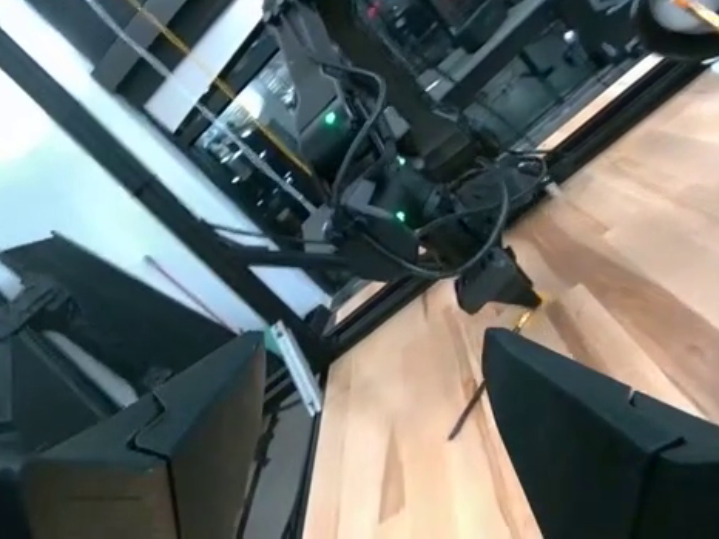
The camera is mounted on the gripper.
**Question:** Could you work out how far sideways the hand needs to shift to line up with the paintbrush at (718, 22)?
Options: right: 0.281m | left: 0.281m
**Answer:** right: 0.281m

**Question:** Suppose you drive the end effector forward by 0.1m. Would you still come up short of the paintbrush at (718, 22)?
Options: Yes | No
**Answer:** Yes

**Question:** Compute the up-down displacement of the paintbrush at (718, 22) from the gripper's pointing axis in the gripper's frame.
Options: up: 0.093m | down: 0.093m
**Answer:** up: 0.093m

